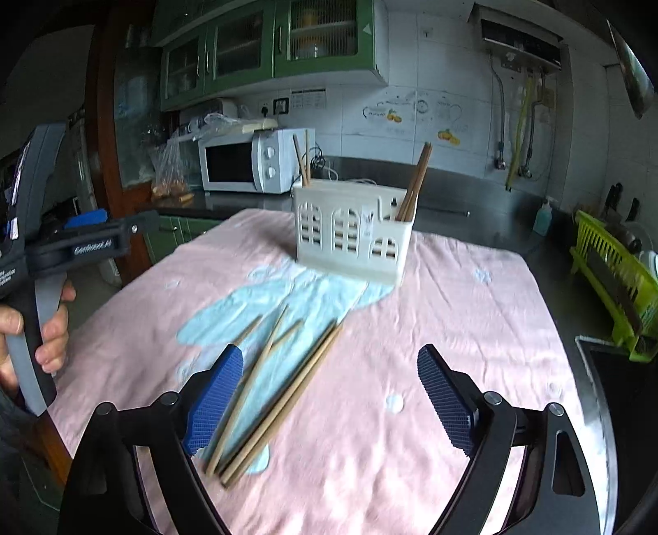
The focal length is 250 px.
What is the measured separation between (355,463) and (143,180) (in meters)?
1.553

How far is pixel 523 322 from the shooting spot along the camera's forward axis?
31.5 cm

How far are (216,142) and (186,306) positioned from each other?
0.825 m

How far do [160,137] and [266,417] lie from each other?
1575mm

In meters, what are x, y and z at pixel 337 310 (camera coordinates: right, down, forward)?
(0.012, 0.042, 0.353)

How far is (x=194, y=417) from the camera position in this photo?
0.065m

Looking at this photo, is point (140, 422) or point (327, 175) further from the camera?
point (327, 175)

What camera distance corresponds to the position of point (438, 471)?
16.3cm

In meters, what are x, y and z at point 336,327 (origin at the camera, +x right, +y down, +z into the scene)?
(0.011, 0.061, 0.320)

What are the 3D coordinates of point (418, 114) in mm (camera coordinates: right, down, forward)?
(382, -699, 851)

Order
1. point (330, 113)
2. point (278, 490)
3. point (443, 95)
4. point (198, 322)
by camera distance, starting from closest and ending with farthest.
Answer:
point (278, 490), point (198, 322), point (443, 95), point (330, 113)

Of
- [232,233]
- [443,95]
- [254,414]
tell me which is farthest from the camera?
[443,95]

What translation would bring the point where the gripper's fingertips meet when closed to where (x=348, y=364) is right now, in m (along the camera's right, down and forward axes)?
(0.021, 0.059, 0.146)

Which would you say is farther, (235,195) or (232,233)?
(235,195)

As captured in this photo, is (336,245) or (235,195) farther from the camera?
(235,195)

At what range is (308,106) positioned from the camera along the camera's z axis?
3.231 feet

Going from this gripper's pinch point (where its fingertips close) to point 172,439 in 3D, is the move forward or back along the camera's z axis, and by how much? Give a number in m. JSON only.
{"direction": "back", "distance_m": 0.078}

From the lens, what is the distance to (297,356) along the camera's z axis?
0.932 ft

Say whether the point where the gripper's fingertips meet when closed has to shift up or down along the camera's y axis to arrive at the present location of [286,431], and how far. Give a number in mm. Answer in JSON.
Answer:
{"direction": "down", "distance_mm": 106}

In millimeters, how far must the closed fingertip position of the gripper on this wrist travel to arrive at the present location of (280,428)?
140

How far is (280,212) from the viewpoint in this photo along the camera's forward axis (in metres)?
0.691

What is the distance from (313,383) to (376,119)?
1075mm

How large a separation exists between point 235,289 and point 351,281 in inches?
7.33

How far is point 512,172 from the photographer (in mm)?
798

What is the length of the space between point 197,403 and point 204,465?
0.175m

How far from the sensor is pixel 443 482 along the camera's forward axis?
15.3cm

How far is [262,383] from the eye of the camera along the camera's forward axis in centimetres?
25.1
